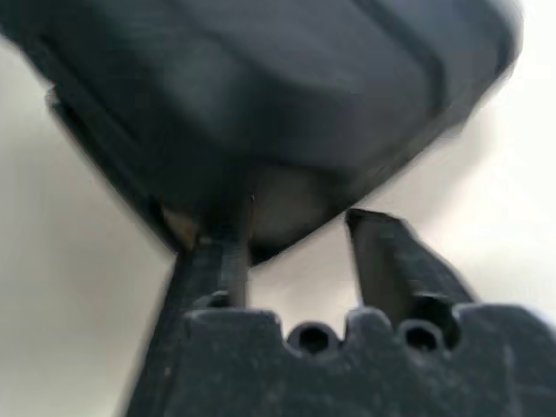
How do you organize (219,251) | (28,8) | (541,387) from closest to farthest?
(541,387) < (219,251) < (28,8)

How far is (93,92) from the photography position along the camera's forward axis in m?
0.117

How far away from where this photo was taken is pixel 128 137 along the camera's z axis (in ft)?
0.383

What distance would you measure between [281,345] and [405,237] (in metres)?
0.043

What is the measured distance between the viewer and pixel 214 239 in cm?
8.0

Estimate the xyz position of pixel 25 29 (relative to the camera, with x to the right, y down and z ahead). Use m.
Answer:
(-0.088, -0.063, 0.121)

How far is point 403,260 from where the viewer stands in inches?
2.79

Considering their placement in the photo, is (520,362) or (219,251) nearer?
(520,362)

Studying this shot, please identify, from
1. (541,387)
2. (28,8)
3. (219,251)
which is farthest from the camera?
(28,8)

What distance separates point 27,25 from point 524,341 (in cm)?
16.4

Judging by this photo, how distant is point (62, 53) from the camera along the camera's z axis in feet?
0.384

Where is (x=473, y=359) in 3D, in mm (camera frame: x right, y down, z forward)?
(27, 21, 49)

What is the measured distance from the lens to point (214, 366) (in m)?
0.048

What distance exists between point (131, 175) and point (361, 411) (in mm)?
104

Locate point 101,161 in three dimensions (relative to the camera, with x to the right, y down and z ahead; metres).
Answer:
(-0.072, -0.019, 0.141)

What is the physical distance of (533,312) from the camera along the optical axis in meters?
0.056

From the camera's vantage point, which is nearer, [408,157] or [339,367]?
[339,367]

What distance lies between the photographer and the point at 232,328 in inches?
2.08

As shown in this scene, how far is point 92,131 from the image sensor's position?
0.125m

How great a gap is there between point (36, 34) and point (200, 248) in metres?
0.105

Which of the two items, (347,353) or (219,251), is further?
(219,251)

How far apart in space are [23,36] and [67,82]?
0.024 metres
